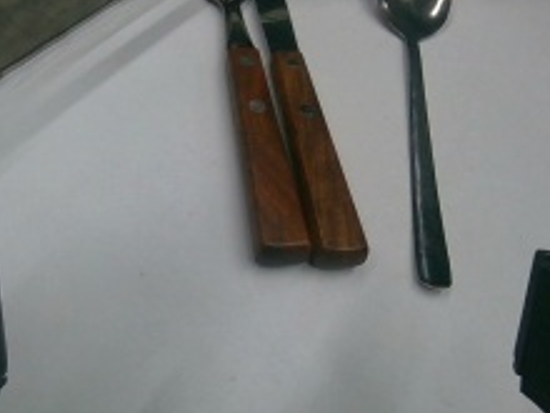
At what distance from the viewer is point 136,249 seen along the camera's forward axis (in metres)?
0.159

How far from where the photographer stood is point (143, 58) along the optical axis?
0.712 ft

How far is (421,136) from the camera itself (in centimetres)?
21.1

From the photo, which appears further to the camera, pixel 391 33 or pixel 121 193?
pixel 391 33

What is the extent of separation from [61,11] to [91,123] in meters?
0.055

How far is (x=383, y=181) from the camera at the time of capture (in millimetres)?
195

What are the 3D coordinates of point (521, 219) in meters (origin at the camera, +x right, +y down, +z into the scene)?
(0.082, 0.005, 0.194)

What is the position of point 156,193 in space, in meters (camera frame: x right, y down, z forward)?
(-0.039, -0.004, 0.174)

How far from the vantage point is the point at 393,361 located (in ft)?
0.494

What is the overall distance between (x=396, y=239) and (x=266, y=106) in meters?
0.063

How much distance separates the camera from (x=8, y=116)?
18.5cm

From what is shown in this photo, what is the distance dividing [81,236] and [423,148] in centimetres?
12.6

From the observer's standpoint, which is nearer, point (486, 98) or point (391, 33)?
point (486, 98)

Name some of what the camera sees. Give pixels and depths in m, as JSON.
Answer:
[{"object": "worktop", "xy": [118, 309], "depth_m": 0.145}]

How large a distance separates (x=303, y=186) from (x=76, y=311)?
7.9cm

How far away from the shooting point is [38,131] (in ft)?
0.599

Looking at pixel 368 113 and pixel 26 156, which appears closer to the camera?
pixel 26 156

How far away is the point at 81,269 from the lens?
151mm
